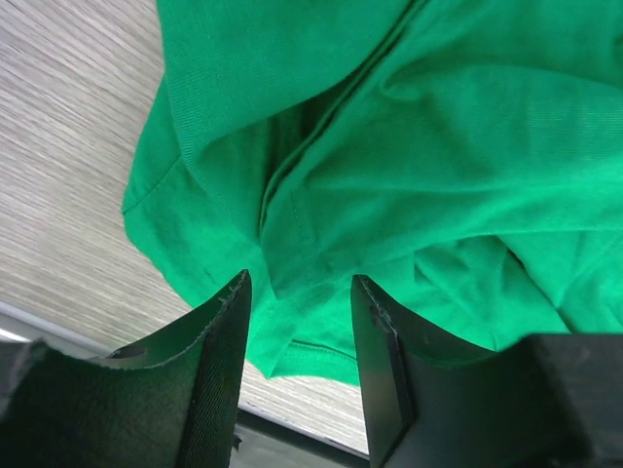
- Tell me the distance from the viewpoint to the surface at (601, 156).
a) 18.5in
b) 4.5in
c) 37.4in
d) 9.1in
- b) 4.5in
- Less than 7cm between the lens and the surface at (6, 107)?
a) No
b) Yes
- a) No
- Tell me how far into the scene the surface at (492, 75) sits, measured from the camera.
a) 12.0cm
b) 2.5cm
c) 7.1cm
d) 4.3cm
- a) 12.0cm
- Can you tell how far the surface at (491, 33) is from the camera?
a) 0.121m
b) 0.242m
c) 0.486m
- a) 0.121m
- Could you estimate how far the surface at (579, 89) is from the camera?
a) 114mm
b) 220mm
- a) 114mm
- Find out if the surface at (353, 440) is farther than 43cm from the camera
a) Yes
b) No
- b) No
